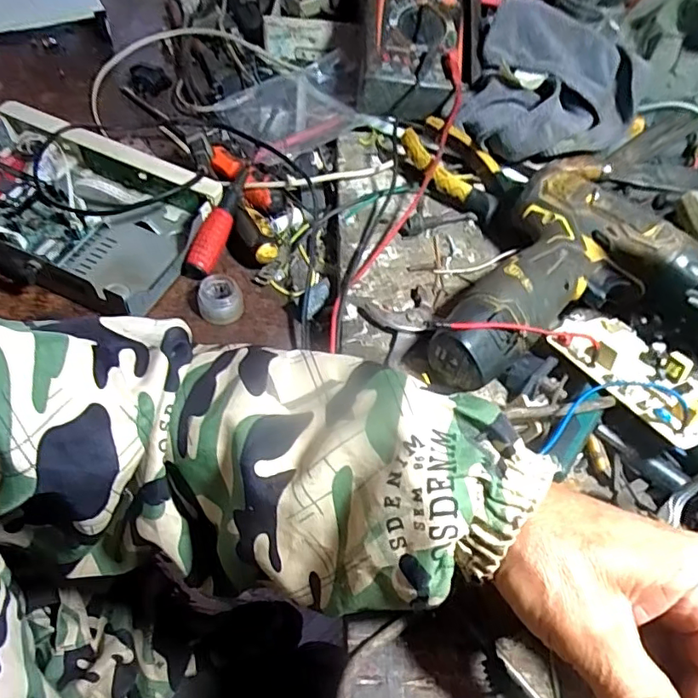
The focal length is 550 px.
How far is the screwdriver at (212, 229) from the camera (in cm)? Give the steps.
Edges: (247, 167), (191, 277)
Actual size parallel to the image plane: about 10.1 cm
Size in the image = sqrt((247 - 191)^2 + (277 - 167)^2) = 123 px
Distance = focal length * actual size / size in the image = 550 * 10.1 / 123 = 45.2 cm
